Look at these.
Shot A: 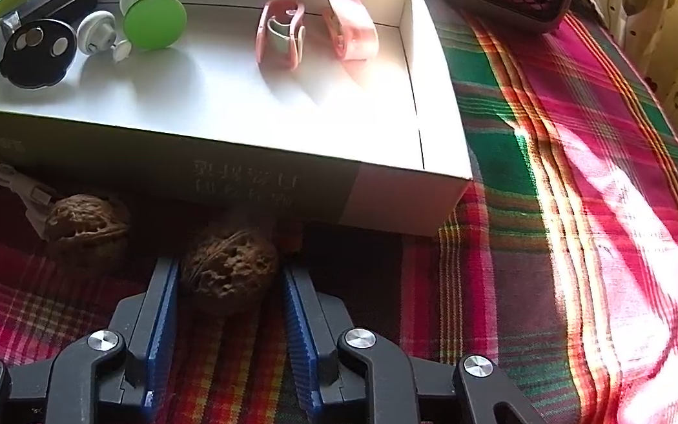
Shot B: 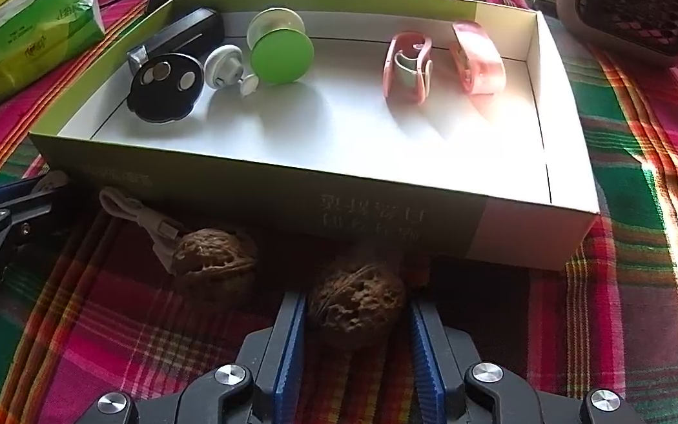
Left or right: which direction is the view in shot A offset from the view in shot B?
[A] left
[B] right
[B] right

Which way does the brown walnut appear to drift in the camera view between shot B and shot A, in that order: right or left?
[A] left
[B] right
[A] left

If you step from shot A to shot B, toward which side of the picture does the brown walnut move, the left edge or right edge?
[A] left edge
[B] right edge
[B] right edge

